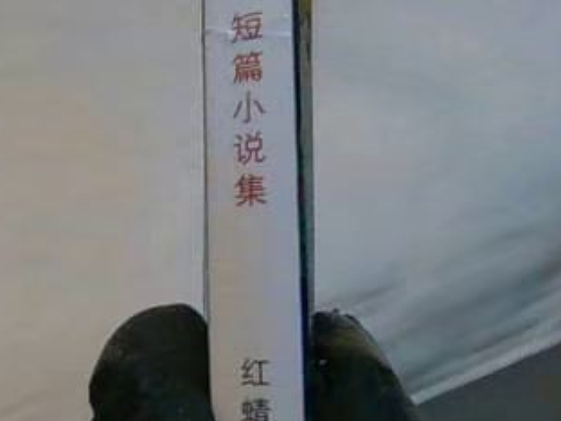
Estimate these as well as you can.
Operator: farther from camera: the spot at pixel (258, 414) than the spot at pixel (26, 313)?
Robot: no
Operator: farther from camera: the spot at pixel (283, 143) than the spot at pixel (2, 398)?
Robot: no
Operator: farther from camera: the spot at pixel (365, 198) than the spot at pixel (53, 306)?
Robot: yes
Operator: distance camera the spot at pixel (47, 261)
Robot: ~40.7 cm
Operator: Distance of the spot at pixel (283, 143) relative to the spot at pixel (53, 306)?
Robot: ~33.9 cm
